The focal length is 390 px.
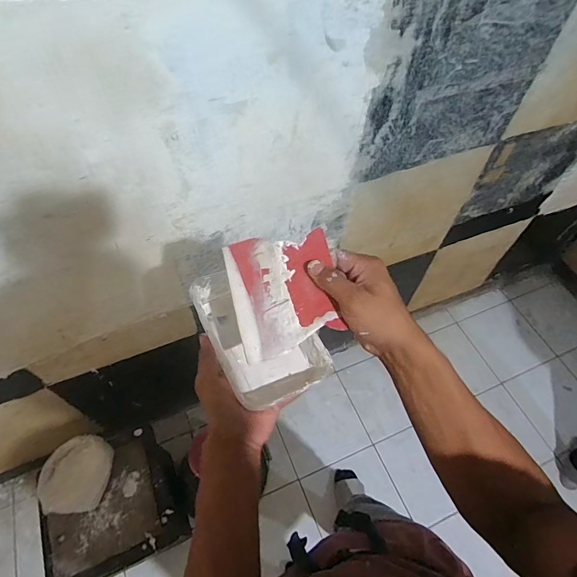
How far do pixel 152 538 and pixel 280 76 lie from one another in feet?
3.321

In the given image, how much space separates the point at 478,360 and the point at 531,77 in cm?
118.5

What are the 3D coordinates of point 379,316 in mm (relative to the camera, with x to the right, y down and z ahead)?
(86, 27, 366)

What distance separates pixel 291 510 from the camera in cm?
124.8

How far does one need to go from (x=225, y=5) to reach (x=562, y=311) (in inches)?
75.32

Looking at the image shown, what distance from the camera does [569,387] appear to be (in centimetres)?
156.8

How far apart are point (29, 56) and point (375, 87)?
495 millimetres

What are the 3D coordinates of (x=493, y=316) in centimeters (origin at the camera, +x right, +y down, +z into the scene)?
(89.6, 12.1, 169.6)

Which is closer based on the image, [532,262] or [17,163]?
[17,163]

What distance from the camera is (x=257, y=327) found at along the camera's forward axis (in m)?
0.393

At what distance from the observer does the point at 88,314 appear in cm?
82.4

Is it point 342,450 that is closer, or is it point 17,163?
point 17,163

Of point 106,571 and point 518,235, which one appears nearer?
point 106,571

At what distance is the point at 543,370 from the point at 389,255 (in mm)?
972

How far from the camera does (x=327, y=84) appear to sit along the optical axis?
611 millimetres

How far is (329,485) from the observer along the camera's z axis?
131.6cm

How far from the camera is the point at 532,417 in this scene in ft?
4.974

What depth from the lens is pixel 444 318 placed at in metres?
1.723

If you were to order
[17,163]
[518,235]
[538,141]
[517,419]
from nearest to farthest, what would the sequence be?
1. [17,163]
2. [538,141]
3. [518,235]
4. [517,419]

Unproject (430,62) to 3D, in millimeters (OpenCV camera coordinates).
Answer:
(243, -387, 664)

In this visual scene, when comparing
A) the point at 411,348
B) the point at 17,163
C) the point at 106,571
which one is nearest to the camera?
the point at 411,348

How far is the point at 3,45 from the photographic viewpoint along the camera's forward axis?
41.7cm

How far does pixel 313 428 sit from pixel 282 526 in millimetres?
334
